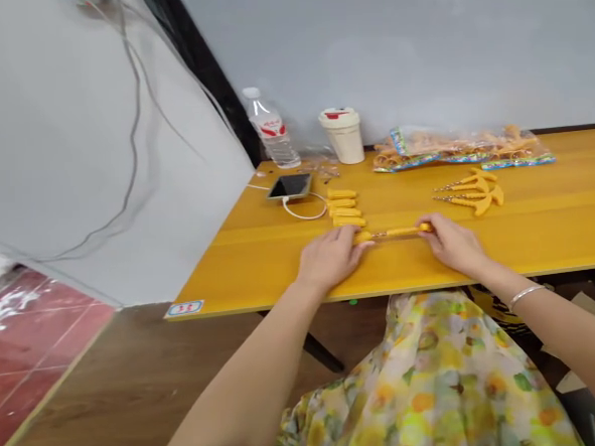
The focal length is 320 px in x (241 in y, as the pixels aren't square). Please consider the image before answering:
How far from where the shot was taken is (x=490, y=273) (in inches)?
13.70

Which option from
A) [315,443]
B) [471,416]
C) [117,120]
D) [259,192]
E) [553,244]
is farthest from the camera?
[117,120]

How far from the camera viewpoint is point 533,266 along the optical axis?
40.4cm

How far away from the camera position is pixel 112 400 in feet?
4.271

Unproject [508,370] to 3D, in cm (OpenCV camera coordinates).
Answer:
(29.7, 29.5, 38.6)

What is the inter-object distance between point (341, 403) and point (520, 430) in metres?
0.320

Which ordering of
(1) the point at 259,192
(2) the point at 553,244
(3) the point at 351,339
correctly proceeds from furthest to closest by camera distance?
1. (3) the point at 351,339
2. (1) the point at 259,192
3. (2) the point at 553,244

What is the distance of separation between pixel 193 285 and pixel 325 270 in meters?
0.239

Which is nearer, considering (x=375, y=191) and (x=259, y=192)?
(x=375, y=191)

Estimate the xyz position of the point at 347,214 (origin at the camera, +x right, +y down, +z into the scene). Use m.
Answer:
(0.085, -0.022, 0.592)

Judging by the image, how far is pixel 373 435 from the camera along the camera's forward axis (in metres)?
0.379

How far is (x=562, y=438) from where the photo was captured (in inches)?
11.41

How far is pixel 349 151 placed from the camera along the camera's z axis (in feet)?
2.532

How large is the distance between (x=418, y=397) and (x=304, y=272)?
26.4 cm

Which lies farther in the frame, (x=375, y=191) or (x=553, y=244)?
(x=375, y=191)

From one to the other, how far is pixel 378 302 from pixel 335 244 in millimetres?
846

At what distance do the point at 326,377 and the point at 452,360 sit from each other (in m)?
0.812

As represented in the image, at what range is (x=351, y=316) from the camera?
4.031 feet

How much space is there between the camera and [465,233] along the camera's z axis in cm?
39.1

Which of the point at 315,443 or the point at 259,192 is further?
the point at 259,192

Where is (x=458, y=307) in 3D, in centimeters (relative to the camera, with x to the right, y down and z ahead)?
(25.3, 18.8, 47.3)

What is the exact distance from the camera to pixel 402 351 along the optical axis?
0.452 metres

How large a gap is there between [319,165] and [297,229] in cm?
25.5
